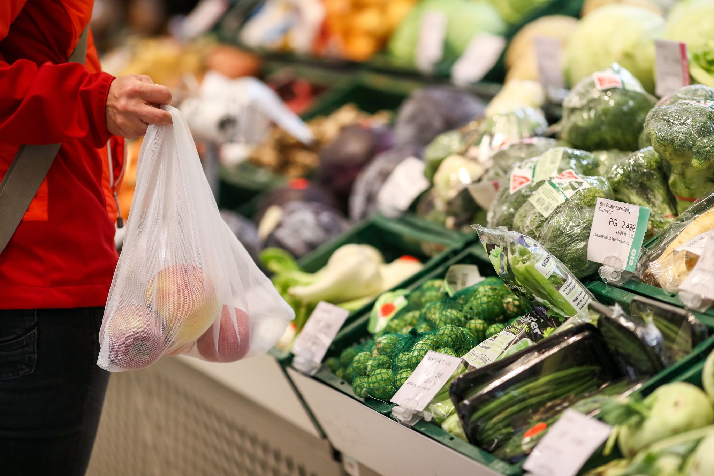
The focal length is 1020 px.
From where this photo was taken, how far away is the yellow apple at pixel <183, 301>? 44.5 inches
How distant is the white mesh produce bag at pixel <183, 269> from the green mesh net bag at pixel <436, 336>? 12.2 inches
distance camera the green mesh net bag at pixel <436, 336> 47.6 inches
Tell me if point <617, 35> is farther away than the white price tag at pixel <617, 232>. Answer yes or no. yes
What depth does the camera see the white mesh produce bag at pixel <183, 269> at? 45.0 inches
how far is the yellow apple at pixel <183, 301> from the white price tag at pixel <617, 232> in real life 19.8 inches
